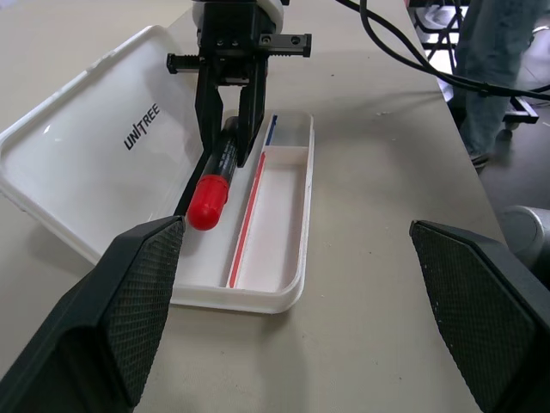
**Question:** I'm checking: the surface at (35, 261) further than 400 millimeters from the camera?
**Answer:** no

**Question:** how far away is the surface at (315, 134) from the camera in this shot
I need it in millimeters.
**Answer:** That's 306 millimeters.

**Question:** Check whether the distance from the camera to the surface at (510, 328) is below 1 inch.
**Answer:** no

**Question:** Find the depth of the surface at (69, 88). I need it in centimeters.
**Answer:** 17.8 centimeters.

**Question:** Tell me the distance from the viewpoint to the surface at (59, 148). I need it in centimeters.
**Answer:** Around 17.0 centimeters.

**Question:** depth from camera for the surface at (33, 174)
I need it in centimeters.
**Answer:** The surface at (33, 174) sits about 15.4 centimeters away.

